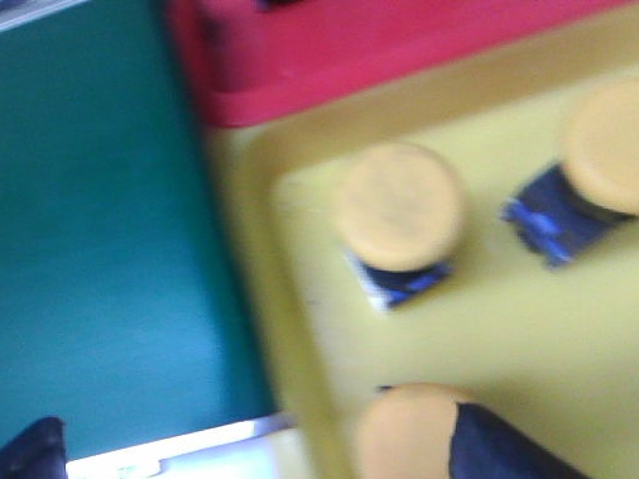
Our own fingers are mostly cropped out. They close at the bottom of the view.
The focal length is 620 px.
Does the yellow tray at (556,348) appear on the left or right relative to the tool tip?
right
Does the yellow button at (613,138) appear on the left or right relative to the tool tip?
right
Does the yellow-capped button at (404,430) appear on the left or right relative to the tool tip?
right
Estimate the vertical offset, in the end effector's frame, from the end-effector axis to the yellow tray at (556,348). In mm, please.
34mm down
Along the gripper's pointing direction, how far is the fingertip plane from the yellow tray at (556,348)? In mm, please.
about 118mm
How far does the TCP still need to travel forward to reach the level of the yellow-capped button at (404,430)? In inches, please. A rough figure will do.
about 2in
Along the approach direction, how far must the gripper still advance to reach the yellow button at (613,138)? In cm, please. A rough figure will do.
about 8cm
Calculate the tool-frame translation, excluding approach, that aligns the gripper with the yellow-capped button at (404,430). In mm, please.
37mm to the right, 23mm down
